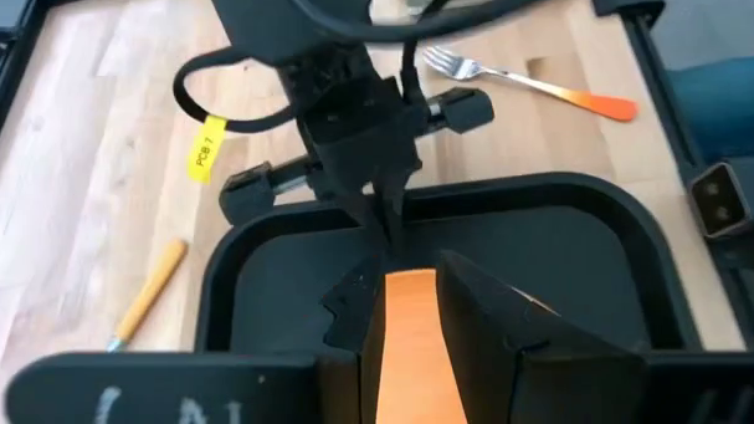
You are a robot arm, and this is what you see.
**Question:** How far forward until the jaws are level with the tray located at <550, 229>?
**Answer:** around 191 mm

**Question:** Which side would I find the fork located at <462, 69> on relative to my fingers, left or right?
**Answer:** right

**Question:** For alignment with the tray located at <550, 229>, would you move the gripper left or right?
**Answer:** right

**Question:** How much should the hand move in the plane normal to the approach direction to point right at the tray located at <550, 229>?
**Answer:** 125 mm to the right, 70 mm down

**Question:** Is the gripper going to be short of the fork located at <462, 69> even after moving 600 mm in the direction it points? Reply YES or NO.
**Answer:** NO

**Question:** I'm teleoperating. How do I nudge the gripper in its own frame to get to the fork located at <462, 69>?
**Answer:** 73 mm to the right, 45 mm up, 313 mm forward

